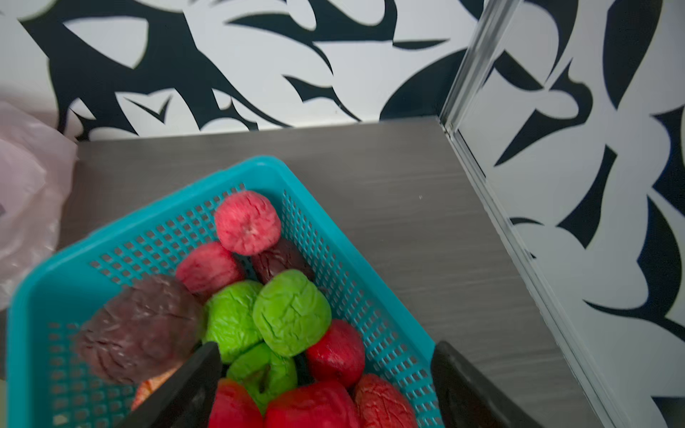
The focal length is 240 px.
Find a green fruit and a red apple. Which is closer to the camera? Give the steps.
Green fruit: pixel (291, 312), depth ~ 19.8 cm
Red apple: pixel (315, 406), depth ~ 17.0 cm
Comparison: 17.0 < 19.8
Closer to the camera: red apple
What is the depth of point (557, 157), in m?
0.337
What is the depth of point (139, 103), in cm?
43.6
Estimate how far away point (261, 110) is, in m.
0.469
